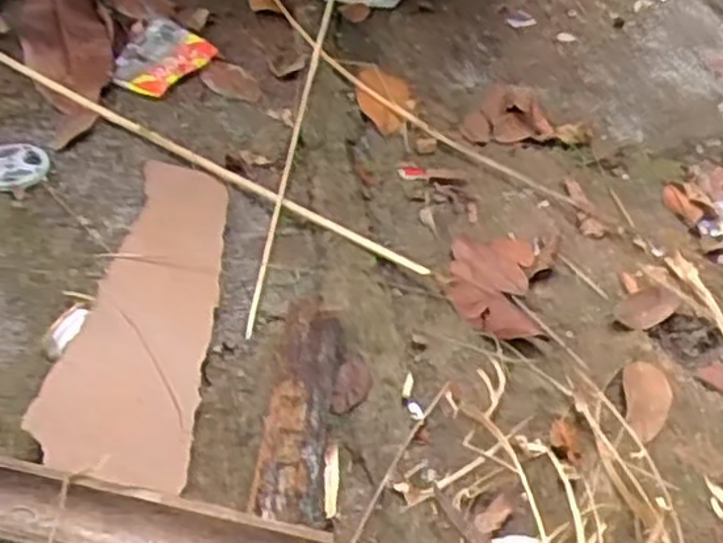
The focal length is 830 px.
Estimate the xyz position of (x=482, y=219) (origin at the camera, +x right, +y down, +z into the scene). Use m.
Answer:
(0.158, -0.068, 1.089)

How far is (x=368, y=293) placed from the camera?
97.4 cm

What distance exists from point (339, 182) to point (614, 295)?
1.250 ft

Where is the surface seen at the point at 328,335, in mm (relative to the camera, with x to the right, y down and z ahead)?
(-34, 67, 874)

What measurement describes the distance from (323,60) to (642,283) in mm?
555

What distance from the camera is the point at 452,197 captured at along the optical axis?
1104 millimetres

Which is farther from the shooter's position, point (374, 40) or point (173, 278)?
point (374, 40)

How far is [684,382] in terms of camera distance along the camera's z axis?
3.084 feet

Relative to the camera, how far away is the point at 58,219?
1020mm

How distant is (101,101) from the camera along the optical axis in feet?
3.837

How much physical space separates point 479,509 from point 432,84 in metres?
0.717

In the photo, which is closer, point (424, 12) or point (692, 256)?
point (692, 256)

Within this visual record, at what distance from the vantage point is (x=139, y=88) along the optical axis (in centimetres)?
119.6

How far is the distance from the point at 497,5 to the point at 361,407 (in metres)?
0.920

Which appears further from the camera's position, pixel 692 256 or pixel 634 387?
pixel 692 256

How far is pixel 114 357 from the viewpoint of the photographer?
33.26 inches

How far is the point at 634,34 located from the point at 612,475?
98.6 cm

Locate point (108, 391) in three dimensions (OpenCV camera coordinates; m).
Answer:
(-0.249, 0.118, 0.821)

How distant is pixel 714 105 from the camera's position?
137.9 cm

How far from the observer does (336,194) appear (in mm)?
1095

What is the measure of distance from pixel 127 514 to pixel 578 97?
0.983 meters

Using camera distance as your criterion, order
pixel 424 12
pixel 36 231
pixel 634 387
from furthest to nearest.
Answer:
pixel 424 12
pixel 36 231
pixel 634 387

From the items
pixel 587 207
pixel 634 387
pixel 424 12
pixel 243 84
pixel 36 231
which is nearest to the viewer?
pixel 634 387
